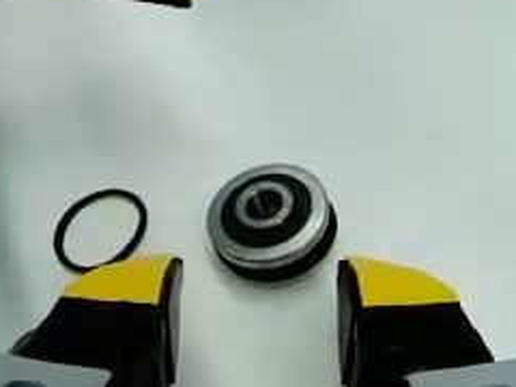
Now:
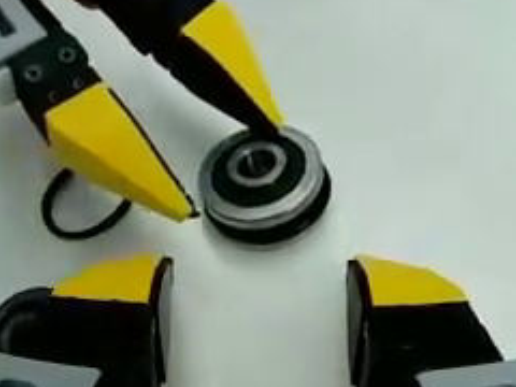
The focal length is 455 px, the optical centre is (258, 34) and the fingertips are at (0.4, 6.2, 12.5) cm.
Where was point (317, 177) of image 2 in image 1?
[323, 216]
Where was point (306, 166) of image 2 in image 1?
[312, 206]
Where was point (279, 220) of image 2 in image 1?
[286, 260]
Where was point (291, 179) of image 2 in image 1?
[298, 220]
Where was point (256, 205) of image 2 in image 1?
[265, 246]
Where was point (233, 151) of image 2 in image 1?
[241, 191]
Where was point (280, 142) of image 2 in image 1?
[286, 183]
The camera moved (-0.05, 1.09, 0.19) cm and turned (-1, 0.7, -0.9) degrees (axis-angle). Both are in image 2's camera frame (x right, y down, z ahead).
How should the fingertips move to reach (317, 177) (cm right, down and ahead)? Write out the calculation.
Match in image 1: (323, 216)
Lens distortion: too large to triangulate
Depth ~ 13.7 cm
Right of the camera ~ 1.9 cm
Down from the camera ~ 4.5 cm
Offset = (right, down, depth) - fingertips = (1.9, 4.5, 13.7) - (0.4, 6.2, 12.5) = (1.5, -1.7, 1.2) cm
Between the fingers? maybe
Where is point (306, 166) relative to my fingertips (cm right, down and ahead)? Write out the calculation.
Match in image 1: (312, 206)
Lens distortion: too large to triangulate
Depth ~ 14.0 cm
Right of the camera = (x - centre x) * depth / focal length = (306 - 258) * 14.0 / 455 = 1.5 cm
Down from the camera = (y - centre y) * depth / focal length = (166 - 34) * 14.0 / 455 = 4.1 cm
Offset = (right, down, depth) - fingertips = (1.5, 4.1, 14.0) - (0.4, 6.2, 12.5) = (1.1, -2.1, 1.5) cm
Between the fingers? no
